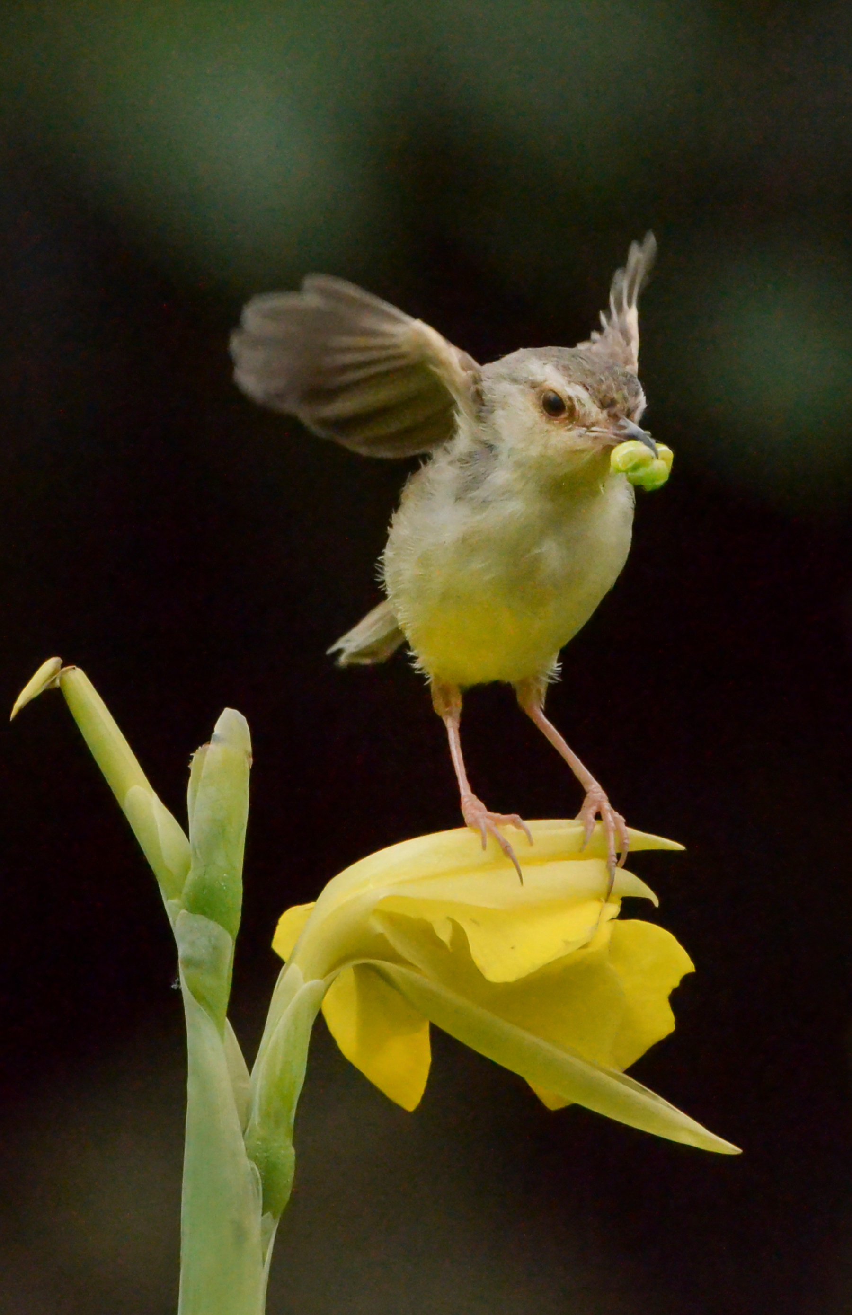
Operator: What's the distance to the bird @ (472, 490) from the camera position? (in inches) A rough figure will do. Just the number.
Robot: 14
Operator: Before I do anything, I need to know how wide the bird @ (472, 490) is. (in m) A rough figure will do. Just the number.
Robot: 0.06
